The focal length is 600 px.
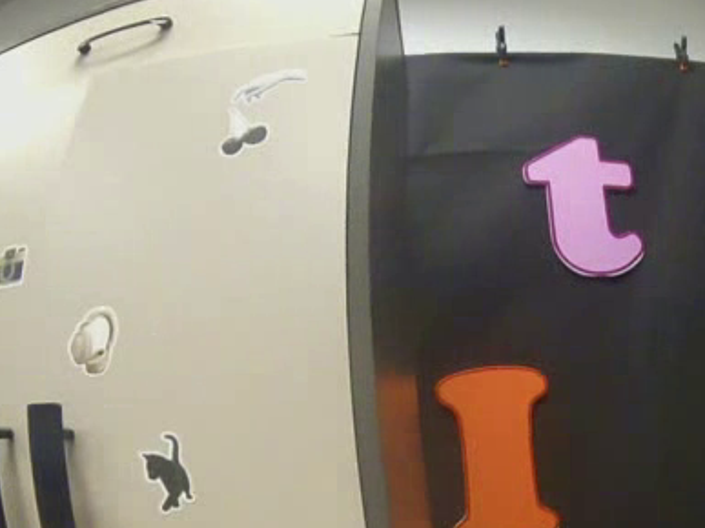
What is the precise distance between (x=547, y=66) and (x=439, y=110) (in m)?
0.255

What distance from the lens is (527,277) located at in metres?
0.890

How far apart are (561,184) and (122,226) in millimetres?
731

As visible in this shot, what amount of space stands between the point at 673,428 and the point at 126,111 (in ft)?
2.879

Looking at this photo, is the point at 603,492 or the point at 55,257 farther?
the point at 603,492

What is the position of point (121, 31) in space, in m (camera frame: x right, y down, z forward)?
(-0.277, -0.296, 0.570)

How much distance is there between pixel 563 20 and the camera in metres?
1.627

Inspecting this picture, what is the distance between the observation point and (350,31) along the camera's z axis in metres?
0.512

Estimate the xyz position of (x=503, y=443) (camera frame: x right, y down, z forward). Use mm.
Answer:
(217, 300, 800)

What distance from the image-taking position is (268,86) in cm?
49.8

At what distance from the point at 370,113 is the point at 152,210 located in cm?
19.7

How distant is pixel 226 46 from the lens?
52.8cm

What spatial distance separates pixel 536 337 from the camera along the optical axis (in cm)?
85.2

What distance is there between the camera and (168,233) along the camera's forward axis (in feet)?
1.504

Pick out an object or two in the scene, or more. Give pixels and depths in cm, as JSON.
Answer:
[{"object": "cabinet", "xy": [179, 341], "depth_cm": 42.5}]

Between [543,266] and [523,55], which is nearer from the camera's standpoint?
[543,266]

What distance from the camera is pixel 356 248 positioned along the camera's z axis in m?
0.430

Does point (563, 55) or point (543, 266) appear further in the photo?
point (563, 55)
